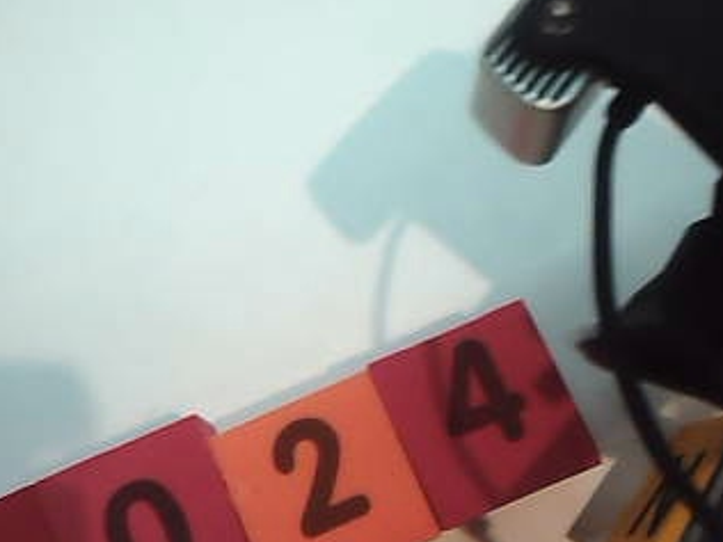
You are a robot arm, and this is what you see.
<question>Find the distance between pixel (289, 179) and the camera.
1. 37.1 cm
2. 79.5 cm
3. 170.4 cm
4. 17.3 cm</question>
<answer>1</answer>
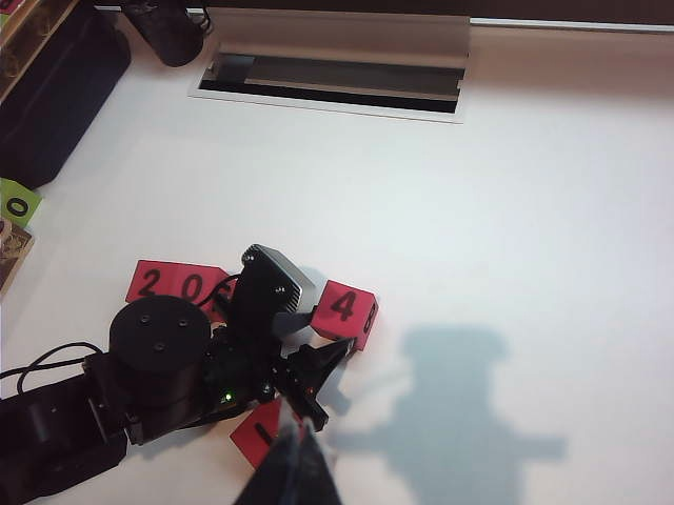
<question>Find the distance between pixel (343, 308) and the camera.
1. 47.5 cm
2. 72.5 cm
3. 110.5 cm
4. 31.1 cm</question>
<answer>1</answer>
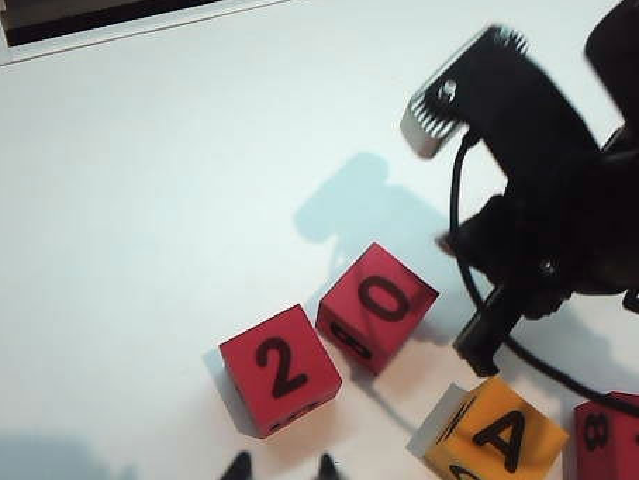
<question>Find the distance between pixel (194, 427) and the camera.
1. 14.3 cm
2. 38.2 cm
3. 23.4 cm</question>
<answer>2</answer>
